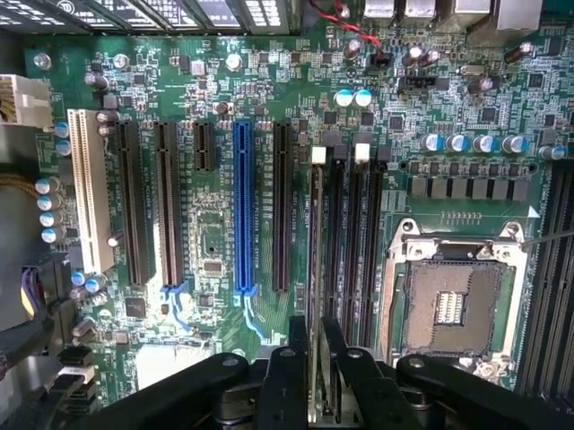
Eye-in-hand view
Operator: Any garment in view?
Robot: No
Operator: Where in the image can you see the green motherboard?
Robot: (x=223, y=234)
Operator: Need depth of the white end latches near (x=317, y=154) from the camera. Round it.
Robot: 17 cm.
